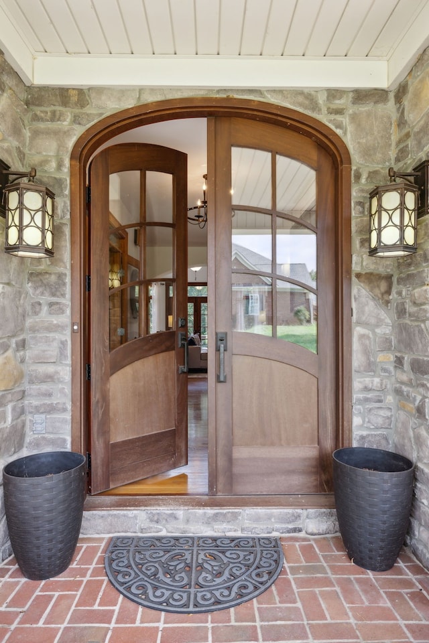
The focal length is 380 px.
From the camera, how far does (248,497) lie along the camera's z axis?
2.38 m

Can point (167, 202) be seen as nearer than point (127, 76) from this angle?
No

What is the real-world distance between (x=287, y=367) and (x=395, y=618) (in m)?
1.33

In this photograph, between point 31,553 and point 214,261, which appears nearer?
point 31,553

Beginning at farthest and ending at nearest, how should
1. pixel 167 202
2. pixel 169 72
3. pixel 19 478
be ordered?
pixel 167 202 → pixel 169 72 → pixel 19 478

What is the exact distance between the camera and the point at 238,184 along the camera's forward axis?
8.16 ft

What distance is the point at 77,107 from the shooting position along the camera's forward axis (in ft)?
7.85

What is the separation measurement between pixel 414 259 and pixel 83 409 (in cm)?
216

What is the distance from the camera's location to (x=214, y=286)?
2.46 metres

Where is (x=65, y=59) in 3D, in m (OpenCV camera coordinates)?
(-0.91, -1.59, 2.33)

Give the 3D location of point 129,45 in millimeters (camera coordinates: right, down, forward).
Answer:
(-496, -1618, 2244)

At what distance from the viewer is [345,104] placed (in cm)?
242

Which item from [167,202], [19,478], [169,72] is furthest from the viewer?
[167,202]

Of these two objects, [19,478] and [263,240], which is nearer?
[19,478]

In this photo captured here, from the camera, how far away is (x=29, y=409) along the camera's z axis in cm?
234

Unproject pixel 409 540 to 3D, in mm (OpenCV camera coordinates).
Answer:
(1097, 1228, 2152)

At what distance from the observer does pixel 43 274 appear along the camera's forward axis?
7.70 ft

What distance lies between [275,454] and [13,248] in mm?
1968

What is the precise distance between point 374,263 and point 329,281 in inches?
11.3

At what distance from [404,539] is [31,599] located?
76.9 inches

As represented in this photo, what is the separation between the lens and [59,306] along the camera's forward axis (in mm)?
2352

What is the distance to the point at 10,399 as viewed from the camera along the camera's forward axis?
7.13ft

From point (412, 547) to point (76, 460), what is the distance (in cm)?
194
